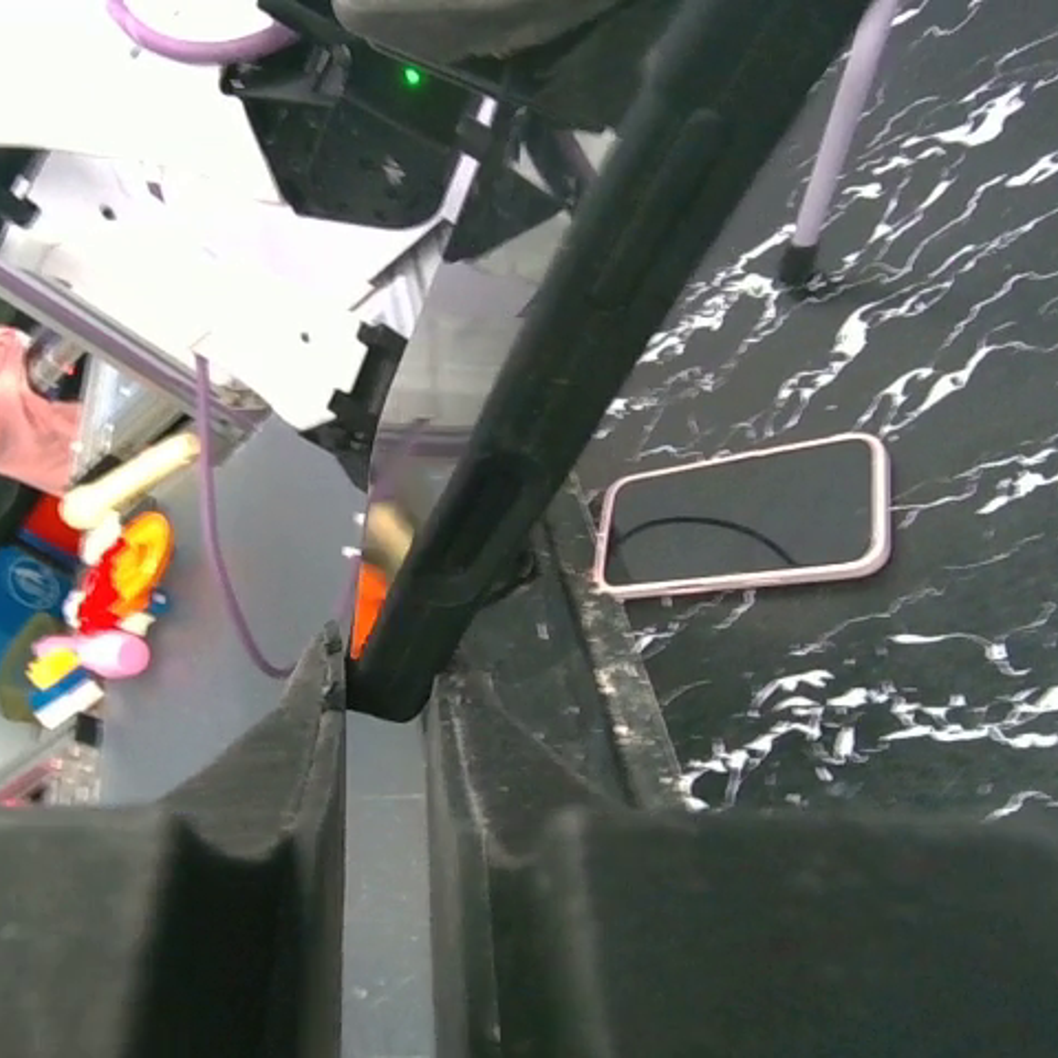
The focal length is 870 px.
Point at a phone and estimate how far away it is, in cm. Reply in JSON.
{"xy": [792, 512], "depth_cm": 44.1}
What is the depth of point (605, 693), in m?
0.477
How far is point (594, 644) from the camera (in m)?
0.496
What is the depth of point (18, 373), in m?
1.339
